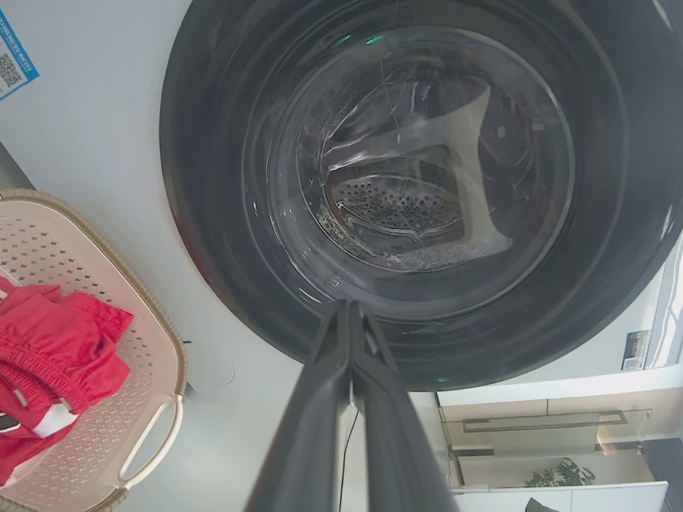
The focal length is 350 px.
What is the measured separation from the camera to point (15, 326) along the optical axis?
0.286 m

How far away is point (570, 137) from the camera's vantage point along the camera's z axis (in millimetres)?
281

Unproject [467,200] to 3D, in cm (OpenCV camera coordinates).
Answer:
(12.9, -5.6, 34.6)

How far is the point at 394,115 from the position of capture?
31.9 centimetres

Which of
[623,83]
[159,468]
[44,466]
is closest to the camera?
[623,83]

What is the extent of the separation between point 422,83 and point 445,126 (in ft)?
0.145

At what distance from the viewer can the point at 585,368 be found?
0.401 meters

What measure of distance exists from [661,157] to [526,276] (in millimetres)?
147

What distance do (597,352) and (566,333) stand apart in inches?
4.22

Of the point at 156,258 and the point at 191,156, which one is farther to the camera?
the point at 156,258

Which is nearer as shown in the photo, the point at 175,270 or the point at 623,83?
the point at 623,83

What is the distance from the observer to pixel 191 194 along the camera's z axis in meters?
0.316

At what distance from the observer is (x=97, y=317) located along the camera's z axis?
0.365 metres

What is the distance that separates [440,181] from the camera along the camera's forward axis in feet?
1.126

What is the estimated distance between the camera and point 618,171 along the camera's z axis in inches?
10.38

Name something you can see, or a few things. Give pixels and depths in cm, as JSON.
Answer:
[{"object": "door", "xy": [429, 185], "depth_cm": 34.7}, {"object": "basket", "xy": [158, 355], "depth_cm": 41.0}]

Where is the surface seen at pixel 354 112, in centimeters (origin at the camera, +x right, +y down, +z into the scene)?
(1.3, -13.6, 32.0)

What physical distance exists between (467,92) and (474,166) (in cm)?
6.9
